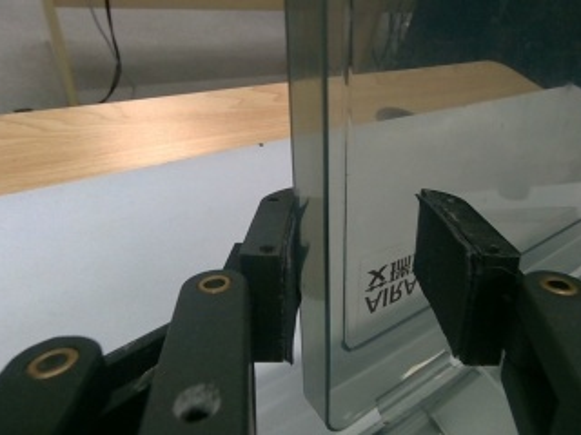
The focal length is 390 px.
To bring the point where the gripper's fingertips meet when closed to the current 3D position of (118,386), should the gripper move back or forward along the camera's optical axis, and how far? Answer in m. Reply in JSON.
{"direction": "back", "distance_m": 0.045}

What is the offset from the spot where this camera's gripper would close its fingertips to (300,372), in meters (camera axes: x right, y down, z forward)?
(-0.015, 0.054, 0.041)

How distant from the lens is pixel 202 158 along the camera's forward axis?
0.765ft

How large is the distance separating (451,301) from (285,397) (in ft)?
0.30

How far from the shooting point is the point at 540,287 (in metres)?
0.07

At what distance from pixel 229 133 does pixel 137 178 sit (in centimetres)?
9.4

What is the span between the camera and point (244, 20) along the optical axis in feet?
6.13

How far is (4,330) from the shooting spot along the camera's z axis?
0.15 meters

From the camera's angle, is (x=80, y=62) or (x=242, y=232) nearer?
(x=242, y=232)

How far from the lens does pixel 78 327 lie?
0.15 meters

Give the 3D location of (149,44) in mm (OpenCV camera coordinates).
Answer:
(-546, -678, 1569)

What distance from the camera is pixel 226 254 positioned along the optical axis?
0.615ft

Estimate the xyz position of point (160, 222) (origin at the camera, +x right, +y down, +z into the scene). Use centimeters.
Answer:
(-6.3, 0.2, 19.6)

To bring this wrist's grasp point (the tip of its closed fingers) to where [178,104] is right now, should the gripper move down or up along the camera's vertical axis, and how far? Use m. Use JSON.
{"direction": "up", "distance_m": 0.093}

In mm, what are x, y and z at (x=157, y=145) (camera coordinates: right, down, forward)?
(-88, -48, 268)

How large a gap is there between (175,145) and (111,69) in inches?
54.36

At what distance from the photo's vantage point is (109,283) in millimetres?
169

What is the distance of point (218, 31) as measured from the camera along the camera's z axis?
1749mm

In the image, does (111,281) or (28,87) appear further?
(28,87)

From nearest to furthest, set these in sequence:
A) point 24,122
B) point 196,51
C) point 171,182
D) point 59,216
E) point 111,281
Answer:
1. point 111,281
2. point 59,216
3. point 171,182
4. point 24,122
5. point 196,51

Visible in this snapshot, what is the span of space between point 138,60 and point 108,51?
0.12 meters

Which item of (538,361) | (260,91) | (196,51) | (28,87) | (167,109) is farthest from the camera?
(196,51)

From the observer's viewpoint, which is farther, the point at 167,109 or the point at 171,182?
the point at 167,109

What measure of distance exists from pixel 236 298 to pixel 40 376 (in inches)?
1.17

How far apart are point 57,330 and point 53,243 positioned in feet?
0.15

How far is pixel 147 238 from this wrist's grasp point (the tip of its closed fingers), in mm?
114

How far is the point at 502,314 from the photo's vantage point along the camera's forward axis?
72 millimetres
